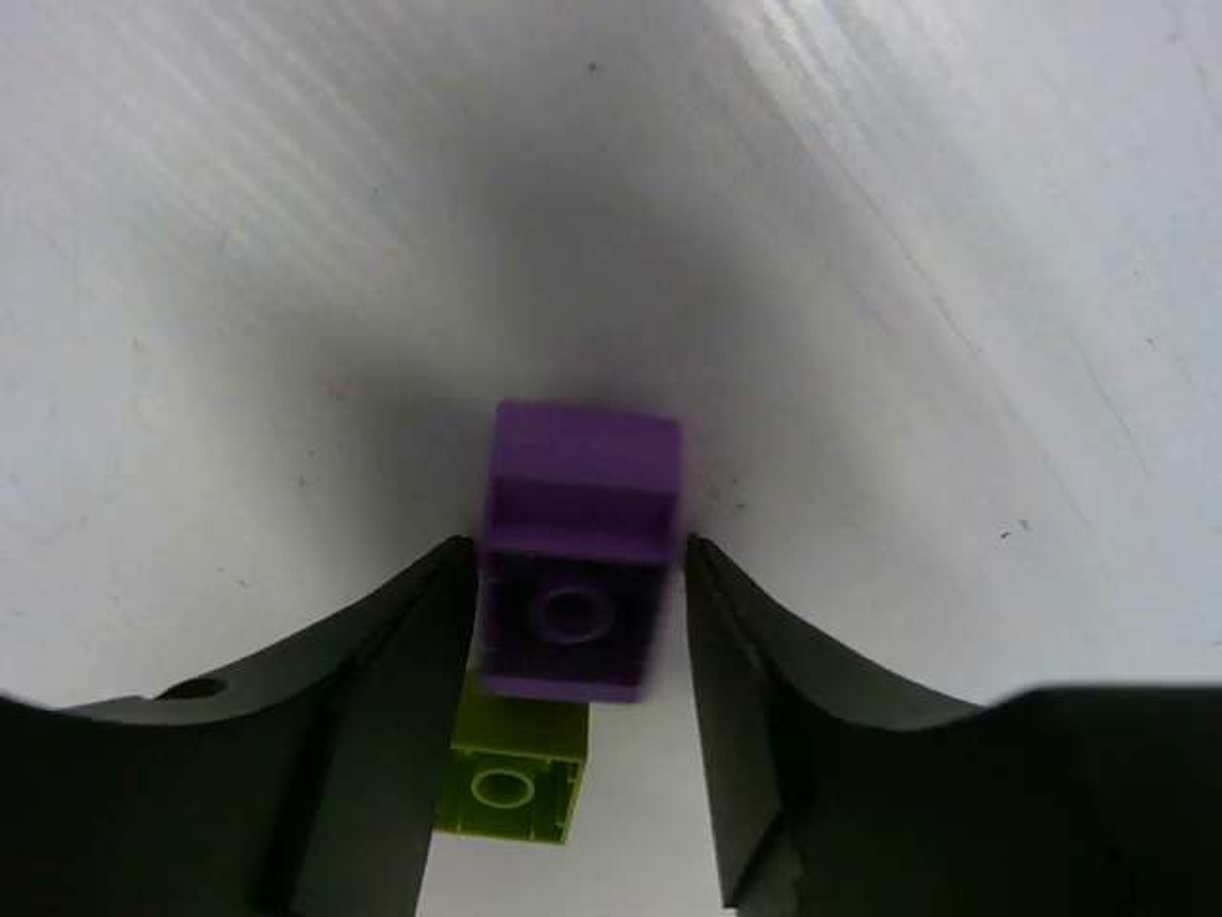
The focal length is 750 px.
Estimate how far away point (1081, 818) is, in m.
0.03
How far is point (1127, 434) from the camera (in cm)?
13.4
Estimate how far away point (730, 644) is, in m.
0.10
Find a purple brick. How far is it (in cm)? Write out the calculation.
Pixel: (583, 520)
Edge pixels: (481, 545), (669, 564)
Span in pixels = √((669 − 481)² + (564 − 545)²) = 189 px
Actual span ≈ 3.1 cm
Depth = focal length × actual span ÷ span in pixels = 750 × 3.1 ÷ 189 = 12.3 cm
